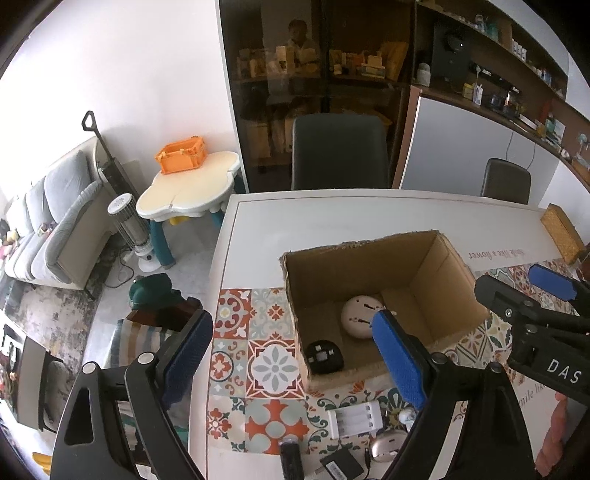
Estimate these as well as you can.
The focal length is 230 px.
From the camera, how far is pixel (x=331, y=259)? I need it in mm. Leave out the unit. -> 276
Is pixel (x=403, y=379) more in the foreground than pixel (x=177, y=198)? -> Yes
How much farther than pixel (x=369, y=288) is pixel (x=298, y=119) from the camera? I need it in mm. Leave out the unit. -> 372
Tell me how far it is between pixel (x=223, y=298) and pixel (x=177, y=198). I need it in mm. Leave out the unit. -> 888
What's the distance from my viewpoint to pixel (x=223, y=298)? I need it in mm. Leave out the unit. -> 404
